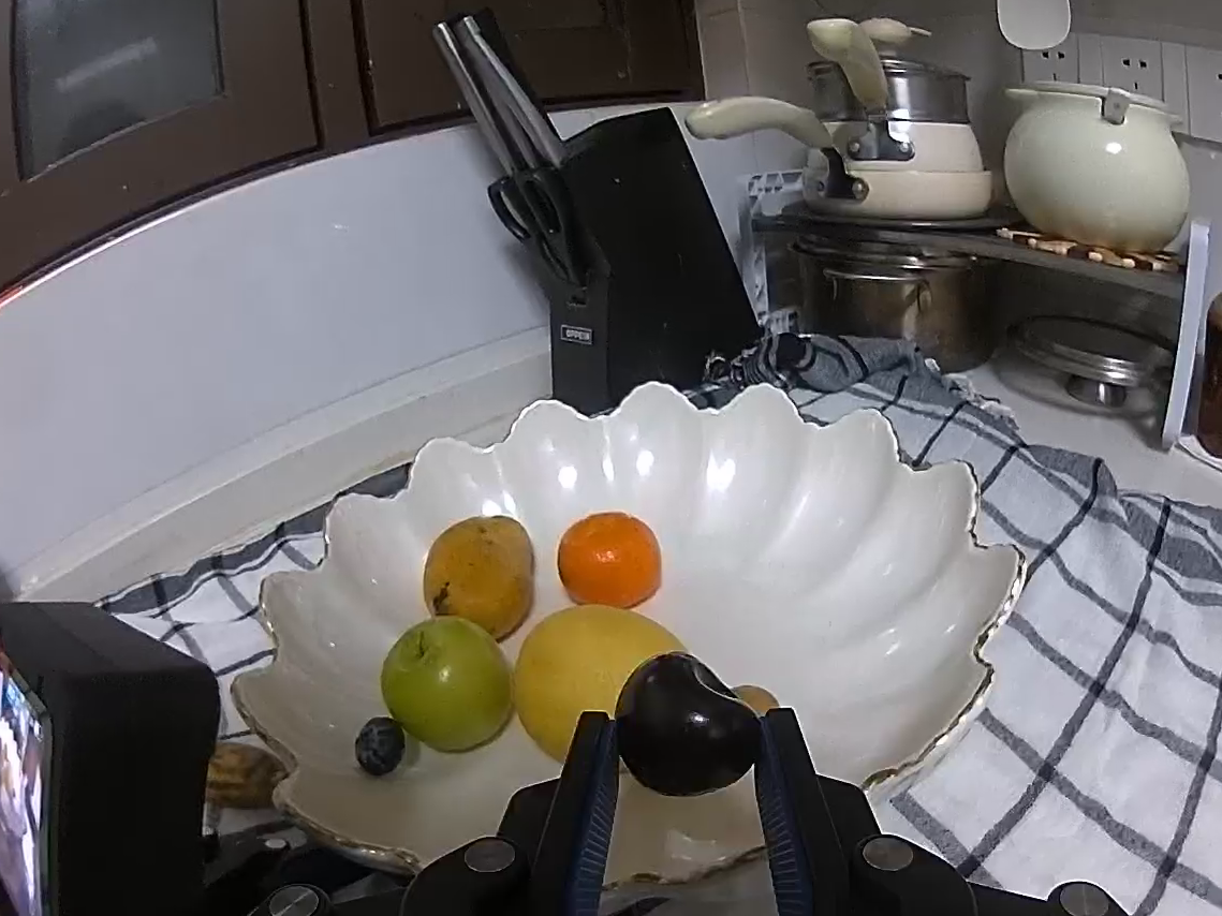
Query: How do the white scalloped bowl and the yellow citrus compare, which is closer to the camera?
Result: yellow citrus
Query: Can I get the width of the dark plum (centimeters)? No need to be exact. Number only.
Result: 3
